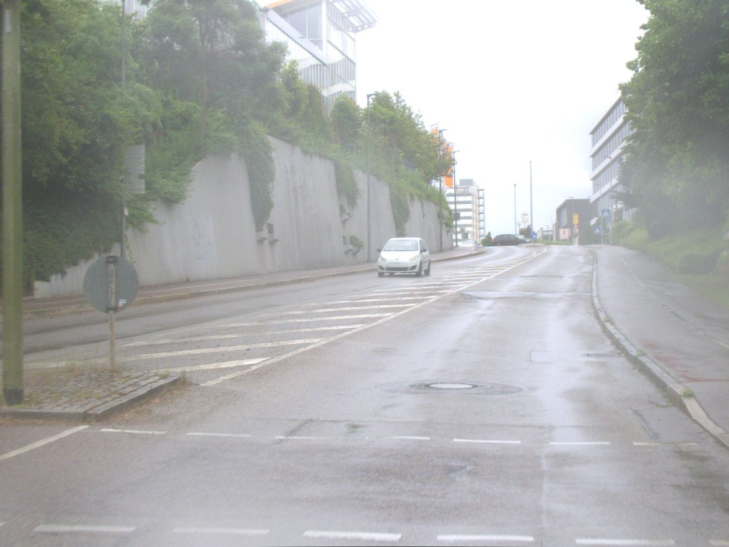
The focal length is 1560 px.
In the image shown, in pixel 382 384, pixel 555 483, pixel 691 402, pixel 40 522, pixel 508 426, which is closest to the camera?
pixel 40 522

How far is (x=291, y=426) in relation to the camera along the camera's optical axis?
42.5 feet

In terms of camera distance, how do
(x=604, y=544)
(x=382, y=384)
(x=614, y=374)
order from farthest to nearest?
1. (x=614, y=374)
2. (x=382, y=384)
3. (x=604, y=544)

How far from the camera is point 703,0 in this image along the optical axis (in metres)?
40.7

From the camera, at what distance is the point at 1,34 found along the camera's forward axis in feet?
126

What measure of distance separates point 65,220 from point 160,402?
2616 centimetres

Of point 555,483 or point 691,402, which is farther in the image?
point 691,402

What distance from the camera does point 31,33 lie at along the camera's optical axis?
1363 inches

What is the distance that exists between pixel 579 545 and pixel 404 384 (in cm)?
860

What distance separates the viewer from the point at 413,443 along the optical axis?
12.1m

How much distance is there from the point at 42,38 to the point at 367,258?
38568mm

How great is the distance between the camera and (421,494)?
9544 millimetres

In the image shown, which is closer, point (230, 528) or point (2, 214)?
point (230, 528)

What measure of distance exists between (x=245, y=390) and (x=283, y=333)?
958 centimetres

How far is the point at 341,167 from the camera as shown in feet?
229

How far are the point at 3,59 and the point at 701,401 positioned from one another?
86.8ft

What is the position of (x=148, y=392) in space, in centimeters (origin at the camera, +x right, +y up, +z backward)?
(-199, -108, -1437)

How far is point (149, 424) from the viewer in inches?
513

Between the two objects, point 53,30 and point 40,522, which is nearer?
point 40,522

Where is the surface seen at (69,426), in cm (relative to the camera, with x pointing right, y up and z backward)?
(-241, -124, -1280)

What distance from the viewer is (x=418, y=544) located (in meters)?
8.00

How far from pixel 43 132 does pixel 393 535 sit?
30045 millimetres

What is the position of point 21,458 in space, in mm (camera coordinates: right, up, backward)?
(-2410, -1288, -11008)
